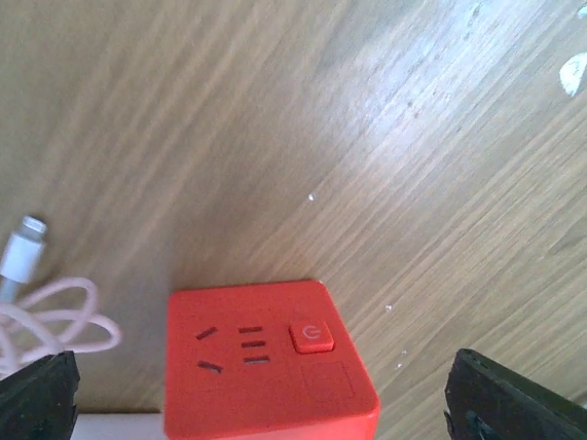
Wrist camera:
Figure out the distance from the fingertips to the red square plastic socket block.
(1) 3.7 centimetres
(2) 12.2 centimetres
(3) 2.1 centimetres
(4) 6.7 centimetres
3
